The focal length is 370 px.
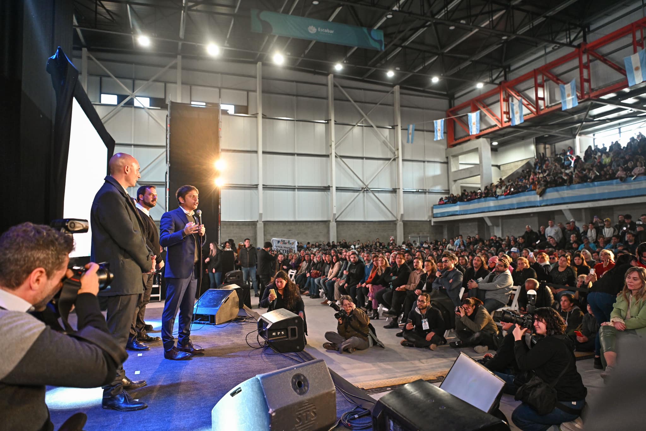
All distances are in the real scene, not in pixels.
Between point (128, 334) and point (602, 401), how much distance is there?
7.68 feet

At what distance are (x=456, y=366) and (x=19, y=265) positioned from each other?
254cm

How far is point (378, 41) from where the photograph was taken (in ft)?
38.5

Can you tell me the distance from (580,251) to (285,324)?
5594 mm

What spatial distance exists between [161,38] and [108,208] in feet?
41.4

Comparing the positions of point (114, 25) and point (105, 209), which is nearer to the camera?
point (105, 209)

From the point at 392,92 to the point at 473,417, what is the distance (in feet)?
59.1

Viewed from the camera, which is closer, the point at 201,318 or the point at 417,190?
the point at 201,318

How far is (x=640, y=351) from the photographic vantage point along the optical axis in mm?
732

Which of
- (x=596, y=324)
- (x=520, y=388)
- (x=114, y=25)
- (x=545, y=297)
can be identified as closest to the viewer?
(x=520, y=388)

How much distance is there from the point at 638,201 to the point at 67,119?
13186mm

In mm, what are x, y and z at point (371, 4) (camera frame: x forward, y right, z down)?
(11742, 1534, -6639)

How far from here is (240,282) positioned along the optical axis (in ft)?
22.2

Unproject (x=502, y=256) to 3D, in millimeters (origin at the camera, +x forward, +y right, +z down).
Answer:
(5672, 2737, 616)

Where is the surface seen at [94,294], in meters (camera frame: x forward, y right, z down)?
(1.14, -0.70, 0.24)

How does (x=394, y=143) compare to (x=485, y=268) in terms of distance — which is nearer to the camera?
(x=485, y=268)

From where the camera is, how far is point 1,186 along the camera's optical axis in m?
2.41

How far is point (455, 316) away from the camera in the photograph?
5.18m

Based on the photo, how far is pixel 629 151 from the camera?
39.7 ft

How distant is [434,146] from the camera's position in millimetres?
18781

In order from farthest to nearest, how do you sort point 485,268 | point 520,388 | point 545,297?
point 485,268
point 545,297
point 520,388

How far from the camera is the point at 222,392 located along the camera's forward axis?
2473mm

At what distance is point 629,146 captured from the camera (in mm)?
12227
